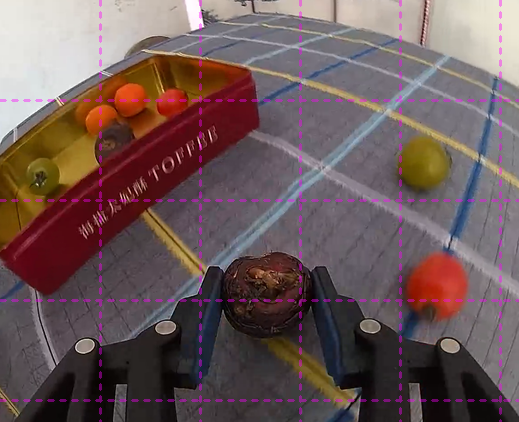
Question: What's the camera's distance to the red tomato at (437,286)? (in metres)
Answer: 0.102 metres.

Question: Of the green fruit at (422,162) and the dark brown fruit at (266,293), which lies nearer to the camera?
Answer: The dark brown fruit.

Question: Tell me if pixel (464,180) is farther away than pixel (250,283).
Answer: Yes.

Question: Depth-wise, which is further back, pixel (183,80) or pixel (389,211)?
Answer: Pixel (183,80).

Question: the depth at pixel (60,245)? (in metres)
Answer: 0.140 metres.

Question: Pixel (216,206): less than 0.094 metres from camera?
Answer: No.

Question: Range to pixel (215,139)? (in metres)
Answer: 0.204 metres.

